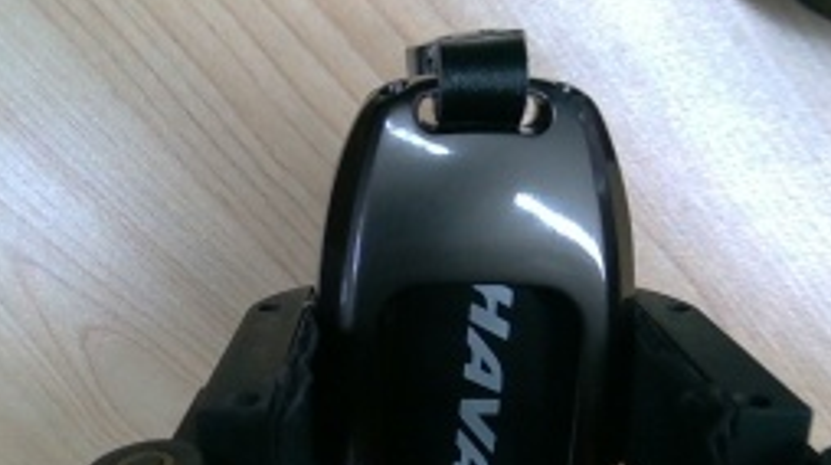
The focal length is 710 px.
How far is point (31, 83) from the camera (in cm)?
19.2
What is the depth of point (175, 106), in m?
0.19
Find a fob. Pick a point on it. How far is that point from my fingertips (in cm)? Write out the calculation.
Where the fingertips would meet: pixel (460, 342), depth: about 11.2 cm
Fob: pixel (476, 276), depth: about 8.7 cm
Ahead = object depth - fingertip depth = 8.7 - 11.2 = -2.5 cm
Right of the fingertips: about 0.0 cm
Down from the fingertips: about -0.9 cm
Total distance = sqrt(ahead^2 + right^2 + down^2) = sqrt((-2.5)^2 + 0.0^2 + (-0.9)^2) = 2.7 cm
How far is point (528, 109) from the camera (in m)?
0.09
